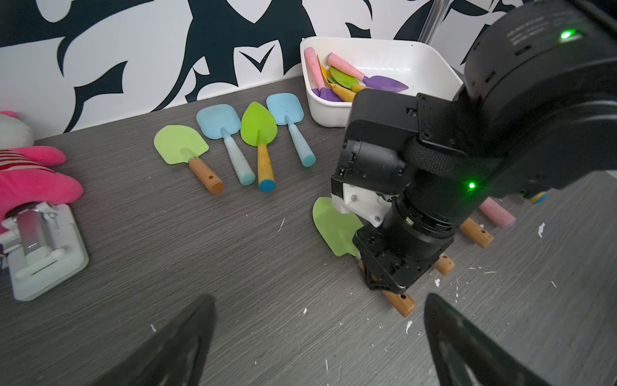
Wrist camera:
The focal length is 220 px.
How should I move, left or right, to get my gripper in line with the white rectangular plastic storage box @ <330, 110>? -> right
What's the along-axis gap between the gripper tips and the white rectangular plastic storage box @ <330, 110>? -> 36 centimetres
